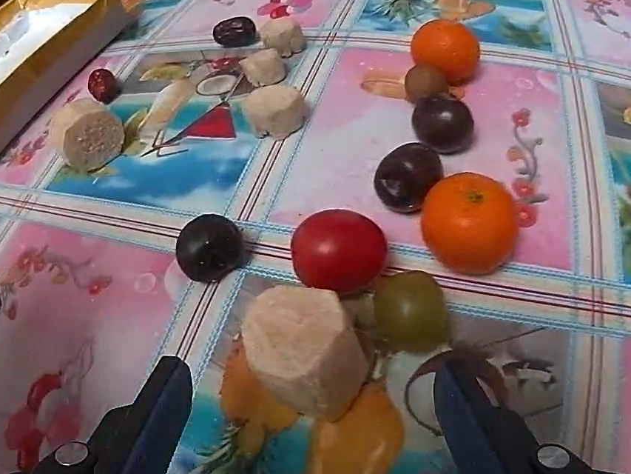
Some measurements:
A curtain drawn sideways across the camera's view hides the cut cylinder chunk sooner than the green round fruit at (x=412, y=307). Was it drawn from the left or right?
left

Poking the green round fruit at (x=412, y=307) so it drifts toward the cut cylinder chunk: left or right side, as the camera sees it?
right

Were the red tomato at (x=338, y=249) and the orange at (x=469, y=224) swapped, would the camera then see the orange at (x=469, y=224) to the right or left of the red tomato at (x=338, y=249)?
left

Assuming the lens faces south, is the orange at (x=469, y=224) east or west of the red tomato at (x=338, y=249)?
west

